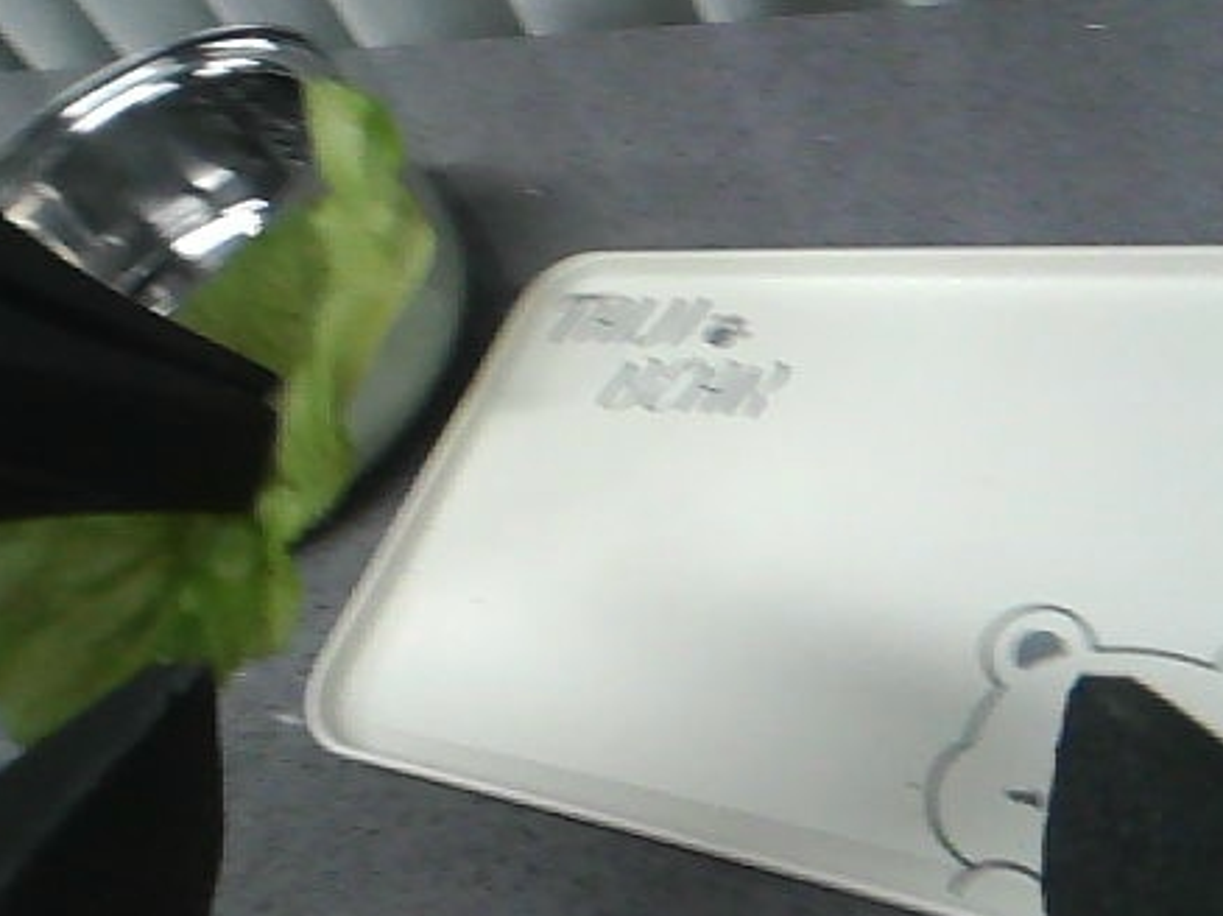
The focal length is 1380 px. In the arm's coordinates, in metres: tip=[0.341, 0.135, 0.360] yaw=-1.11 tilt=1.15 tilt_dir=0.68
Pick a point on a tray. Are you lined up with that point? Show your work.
Tray: at (1012, 445)
Going straight down, the gripper lands: below the image
Error right in the image ~ 0.011 m
Error up in the image ~ 0.269 m
Image right, in the arm's axes = (cos(yaw), sin(yaw)) = (cos(-1.11), sin(-1.11)) = (0.445, -0.896)
Image up, in the arm's axes = (-sin(yaw), cos(yaw)) = (0.896, 0.445)
Move = error right * image right + error up * image up = 0.011 * (0.445, -0.896) + 0.269 * (0.896, 0.445) = (0.246, 0.110) m
New position = tip + move = (0.341, 0.135) + (0.246, 0.110) = (0.587, 0.245) m
Length of the move = sqrt(0.246**2 + 0.110**2) = 0.269 m
Lined up (within 0.02 m)? 0.269 >= 0.02, so no
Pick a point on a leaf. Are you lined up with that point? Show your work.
Leaf: at (101, 593)
Going straight down, the gripper lands: below the image
Error right in the image ~ -0.131 m
Error up in the image ~ 0.086 m
Image right, in the arm's axes = (cos(yaw), sin(yaw)) = (cos(-1.11), sin(-1.11)) = (0.445, -0.896)
Image up, in the arm's axes = (-sin(yaw), cos(yaw)) = (0.896, 0.445)
Move = error right * image right + error up * image up = -0.131 * (0.445, -0.896) + 0.086 * (0.896, 0.445) = (0.019, 0.156) m
New position = tip + move = (0.341, 0.135) + (0.019, 0.156) = (0.360, 0.291) m
Length of the move = sqrt(0.019**2 + 0.156**2) = 0.157 m
Lined up (within 0.02 m)? 0.157 >= 0.02, so no
